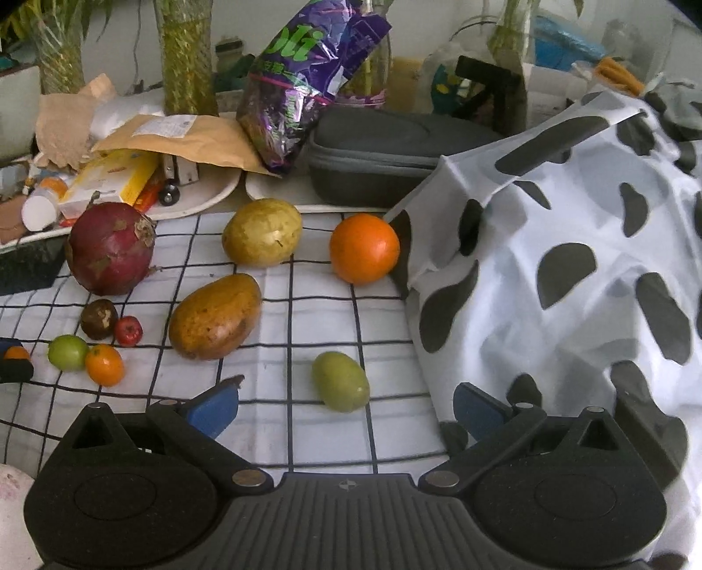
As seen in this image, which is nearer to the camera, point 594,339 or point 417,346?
point 594,339

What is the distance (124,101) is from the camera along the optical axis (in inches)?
12.88

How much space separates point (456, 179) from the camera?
21.2 cm

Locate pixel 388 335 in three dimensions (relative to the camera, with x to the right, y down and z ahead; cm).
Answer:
(2.8, 2.1, 22.3)

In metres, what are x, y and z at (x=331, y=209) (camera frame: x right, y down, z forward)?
(-0.014, -0.085, 0.285)

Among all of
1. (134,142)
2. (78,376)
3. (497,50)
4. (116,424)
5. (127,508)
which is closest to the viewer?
(127,508)

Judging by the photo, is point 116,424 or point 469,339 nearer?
point 116,424

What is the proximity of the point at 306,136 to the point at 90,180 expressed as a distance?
0.265m

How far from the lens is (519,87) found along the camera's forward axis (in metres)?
0.270

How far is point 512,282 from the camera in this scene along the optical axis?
178 mm

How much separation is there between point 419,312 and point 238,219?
0.472 feet

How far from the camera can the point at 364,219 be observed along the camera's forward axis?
226 millimetres

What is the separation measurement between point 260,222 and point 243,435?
5.60 inches

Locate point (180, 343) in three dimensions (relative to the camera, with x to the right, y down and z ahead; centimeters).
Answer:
(-9.9, 2.3, 17.8)

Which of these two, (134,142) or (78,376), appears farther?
(134,142)

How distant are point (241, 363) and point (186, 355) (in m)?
0.036

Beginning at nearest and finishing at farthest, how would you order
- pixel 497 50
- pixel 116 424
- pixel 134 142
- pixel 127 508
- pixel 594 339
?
pixel 127 508
pixel 116 424
pixel 594 339
pixel 134 142
pixel 497 50

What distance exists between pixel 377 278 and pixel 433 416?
10.3cm

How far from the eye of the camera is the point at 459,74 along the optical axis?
0.309 metres

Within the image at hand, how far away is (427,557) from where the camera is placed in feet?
0.120

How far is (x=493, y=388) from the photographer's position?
172mm

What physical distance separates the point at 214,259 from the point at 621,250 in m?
0.318

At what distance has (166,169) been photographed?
312mm
